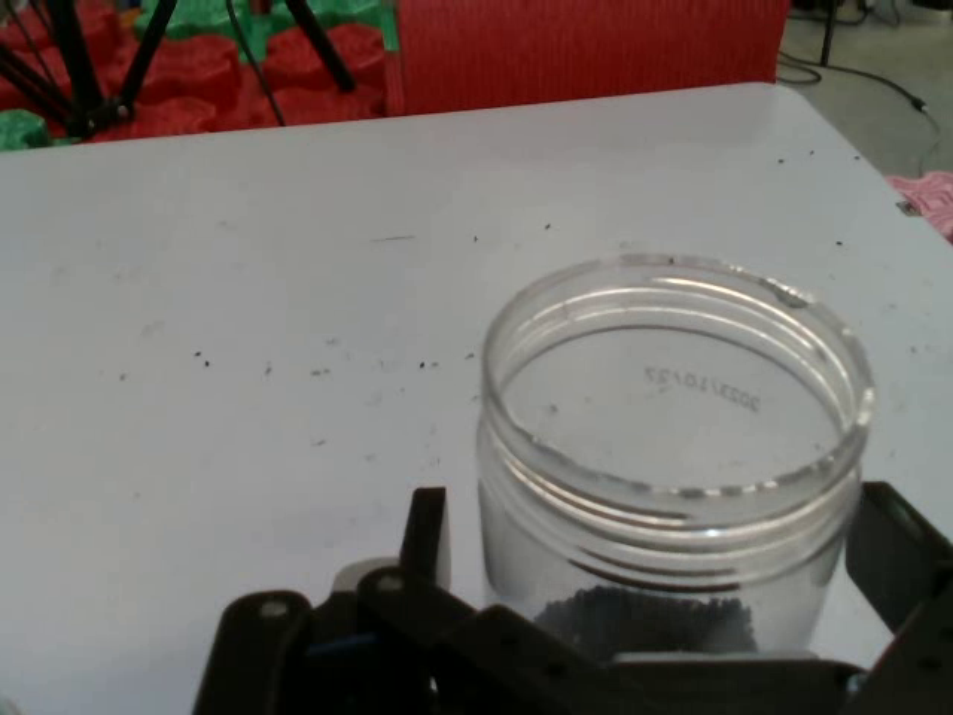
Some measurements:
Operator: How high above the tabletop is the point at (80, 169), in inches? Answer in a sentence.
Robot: It's 0.0 inches up.
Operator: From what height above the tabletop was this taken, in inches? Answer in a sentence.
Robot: It's 10.9 inches up.
